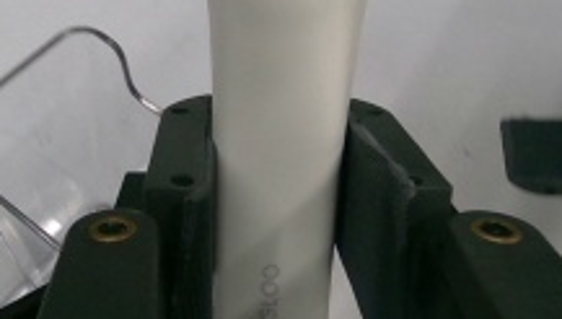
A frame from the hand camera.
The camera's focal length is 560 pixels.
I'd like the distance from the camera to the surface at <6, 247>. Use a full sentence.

The camera is separated from the surface at <6, 247> by 0.162 m.

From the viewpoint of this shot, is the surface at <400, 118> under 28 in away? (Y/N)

Y

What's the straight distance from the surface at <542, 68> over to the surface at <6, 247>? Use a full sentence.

Taking depth into account, the surface at <542, 68> and the surface at <6, 247> are 0.289 m apart.

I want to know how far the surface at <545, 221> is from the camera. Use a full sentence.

The surface at <545, 221> sits 0.271 m from the camera.

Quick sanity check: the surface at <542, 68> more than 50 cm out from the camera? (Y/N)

N

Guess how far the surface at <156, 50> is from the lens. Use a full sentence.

Relative to the camera, the surface at <156, 50> sits at a depth of 0.269 m.

